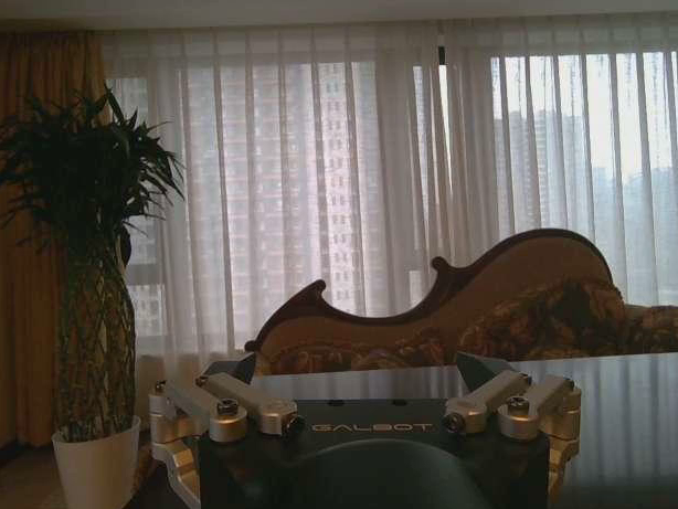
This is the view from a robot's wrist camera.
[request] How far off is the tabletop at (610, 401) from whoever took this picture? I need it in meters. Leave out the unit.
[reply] 0.53
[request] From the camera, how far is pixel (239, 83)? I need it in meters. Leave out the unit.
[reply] 2.52
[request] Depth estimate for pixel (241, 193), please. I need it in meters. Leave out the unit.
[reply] 2.52
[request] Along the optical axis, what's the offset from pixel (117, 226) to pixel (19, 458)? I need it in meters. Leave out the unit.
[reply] 0.44
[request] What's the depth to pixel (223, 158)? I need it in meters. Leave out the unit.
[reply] 2.51
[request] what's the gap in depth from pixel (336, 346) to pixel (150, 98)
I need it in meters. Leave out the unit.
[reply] 0.78
